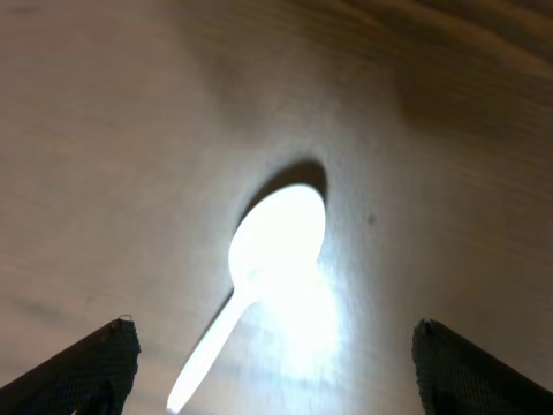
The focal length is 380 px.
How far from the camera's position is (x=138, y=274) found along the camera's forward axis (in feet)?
0.64

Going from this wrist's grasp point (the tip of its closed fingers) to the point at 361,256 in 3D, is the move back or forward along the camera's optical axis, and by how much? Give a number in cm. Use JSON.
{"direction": "forward", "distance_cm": 8.6}

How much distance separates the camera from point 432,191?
0.549ft

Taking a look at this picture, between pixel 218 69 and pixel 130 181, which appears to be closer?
pixel 218 69

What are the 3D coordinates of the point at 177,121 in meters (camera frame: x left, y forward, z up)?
(0.044, 0.167, 0.038)

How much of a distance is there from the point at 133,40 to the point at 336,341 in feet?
0.57

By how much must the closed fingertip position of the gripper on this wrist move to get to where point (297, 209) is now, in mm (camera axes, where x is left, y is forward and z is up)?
(-11, 66, 33)

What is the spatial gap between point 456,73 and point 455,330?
0.12 metres

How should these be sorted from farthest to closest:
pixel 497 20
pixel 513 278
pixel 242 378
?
pixel 242 378
pixel 513 278
pixel 497 20

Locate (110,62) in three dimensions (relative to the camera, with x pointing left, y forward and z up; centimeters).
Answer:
(7.2, 16.1, 6.3)

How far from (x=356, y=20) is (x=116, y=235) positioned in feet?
0.49

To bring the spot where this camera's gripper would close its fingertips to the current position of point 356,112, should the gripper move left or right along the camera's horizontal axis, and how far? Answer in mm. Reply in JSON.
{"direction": "right", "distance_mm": 36}

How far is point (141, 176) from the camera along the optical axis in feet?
0.58

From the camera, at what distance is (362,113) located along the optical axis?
159 millimetres

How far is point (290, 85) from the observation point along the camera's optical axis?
15.8cm

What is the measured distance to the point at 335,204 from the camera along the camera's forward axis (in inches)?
6.82

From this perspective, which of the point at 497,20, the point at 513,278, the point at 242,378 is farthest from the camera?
the point at 242,378

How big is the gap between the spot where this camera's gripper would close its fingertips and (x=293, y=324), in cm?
10.7

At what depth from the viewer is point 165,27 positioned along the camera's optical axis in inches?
6.06

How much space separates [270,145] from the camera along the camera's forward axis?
0.17m

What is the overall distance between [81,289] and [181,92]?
4.83 inches

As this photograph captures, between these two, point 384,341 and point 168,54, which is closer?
point 168,54

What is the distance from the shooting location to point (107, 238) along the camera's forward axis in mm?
190

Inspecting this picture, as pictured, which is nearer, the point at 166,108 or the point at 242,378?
the point at 166,108

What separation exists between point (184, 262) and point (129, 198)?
42mm

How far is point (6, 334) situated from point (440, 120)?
0.26 metres

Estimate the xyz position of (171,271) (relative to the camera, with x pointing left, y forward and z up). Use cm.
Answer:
(5.5, 19.3, -3.3)
